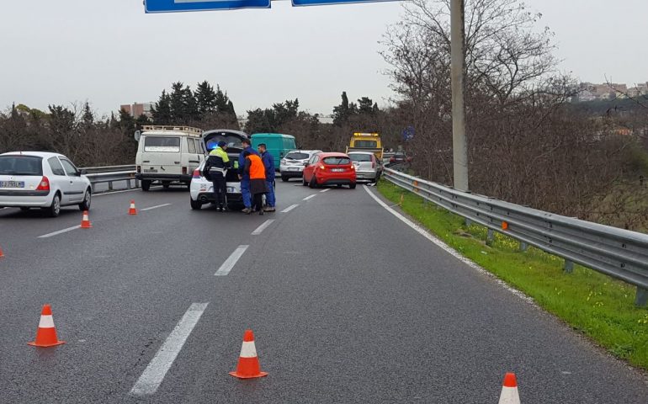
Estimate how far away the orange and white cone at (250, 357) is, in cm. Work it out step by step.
Edge pixels: (248, 329), (248, 379)
Real size ~ 34.8 cm
Size in the image = 379 - 329 = 50 px
Focal length ~ 700 px
Depth = focal length * real size / size in the image = 700 * 34.8 / 50 = 487.2 cm
